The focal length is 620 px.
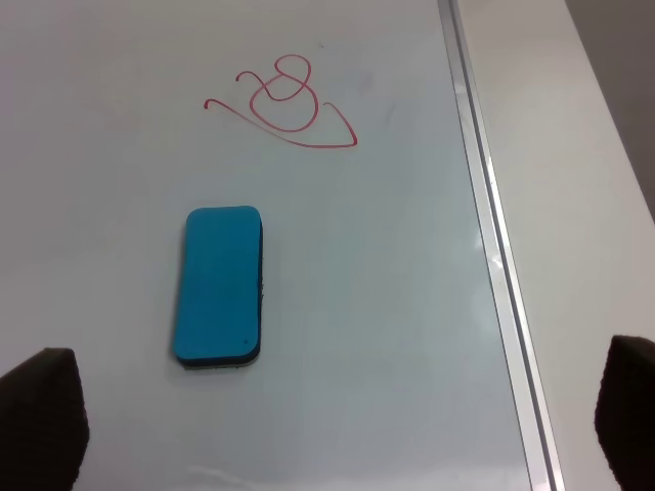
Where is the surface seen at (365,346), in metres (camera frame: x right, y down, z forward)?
(0.025, 0.069, 0.432)

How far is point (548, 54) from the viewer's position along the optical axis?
65.0 centimetres

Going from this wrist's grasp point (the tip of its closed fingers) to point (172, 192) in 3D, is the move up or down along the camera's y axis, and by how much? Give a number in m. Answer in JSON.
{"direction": "up", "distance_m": 0.075}

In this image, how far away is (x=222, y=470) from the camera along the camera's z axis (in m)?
0.379

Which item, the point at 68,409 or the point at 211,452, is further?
the point at 211,452

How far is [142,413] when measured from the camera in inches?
15.81

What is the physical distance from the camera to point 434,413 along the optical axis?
402 millimetres

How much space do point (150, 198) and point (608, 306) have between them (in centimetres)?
36.4

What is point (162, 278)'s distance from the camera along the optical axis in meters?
0.467

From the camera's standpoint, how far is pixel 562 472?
38.0 cm

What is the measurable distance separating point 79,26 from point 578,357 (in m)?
0.589

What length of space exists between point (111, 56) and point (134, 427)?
0.403 m

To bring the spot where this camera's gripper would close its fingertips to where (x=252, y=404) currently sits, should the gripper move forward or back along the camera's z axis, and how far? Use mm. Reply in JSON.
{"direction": "forward", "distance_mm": 285}

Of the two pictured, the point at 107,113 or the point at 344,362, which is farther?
the point at 107,113

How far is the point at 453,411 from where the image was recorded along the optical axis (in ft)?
1.322

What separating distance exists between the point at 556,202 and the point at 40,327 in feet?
1.342

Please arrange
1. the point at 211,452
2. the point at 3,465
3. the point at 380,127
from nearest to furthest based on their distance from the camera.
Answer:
the point at 3,465 → the point at 211,452 → the point at 380,127

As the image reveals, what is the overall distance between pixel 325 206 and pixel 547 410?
0.744 ft

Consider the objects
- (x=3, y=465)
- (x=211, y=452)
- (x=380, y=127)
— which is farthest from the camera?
(x=380, y=127)

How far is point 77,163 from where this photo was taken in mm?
543

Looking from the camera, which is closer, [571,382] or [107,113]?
[571,382]

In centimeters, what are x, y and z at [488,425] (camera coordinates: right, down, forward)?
(10.1, 11.3, 39.8)

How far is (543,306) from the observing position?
0.455 meters

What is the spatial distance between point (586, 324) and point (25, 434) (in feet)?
1.375

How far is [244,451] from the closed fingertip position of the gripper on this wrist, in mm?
288

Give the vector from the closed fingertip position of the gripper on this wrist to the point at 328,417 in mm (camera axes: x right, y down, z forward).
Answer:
(-4, 80, 279)

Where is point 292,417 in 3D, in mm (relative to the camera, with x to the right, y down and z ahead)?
(-24, 110, 400)
